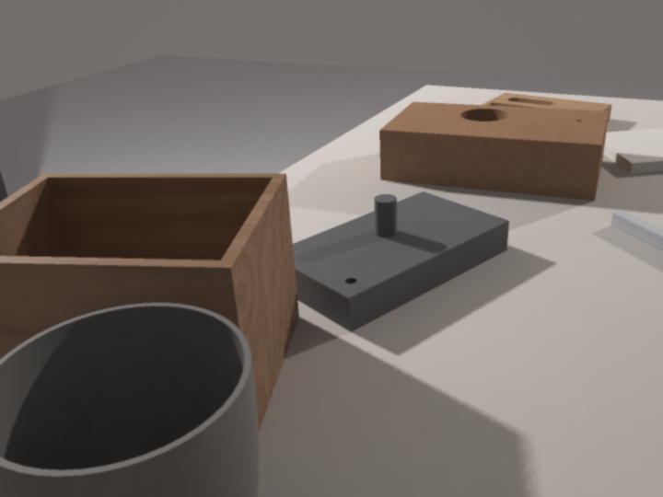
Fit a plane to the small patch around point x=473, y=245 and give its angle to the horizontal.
about 90°
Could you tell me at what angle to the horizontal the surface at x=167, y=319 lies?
about 90°
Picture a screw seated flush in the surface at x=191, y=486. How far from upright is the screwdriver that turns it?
about 88°
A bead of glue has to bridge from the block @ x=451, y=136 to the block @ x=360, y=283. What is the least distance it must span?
about 7.2 centimetres
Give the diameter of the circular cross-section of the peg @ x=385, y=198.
about 1.5 centimetres
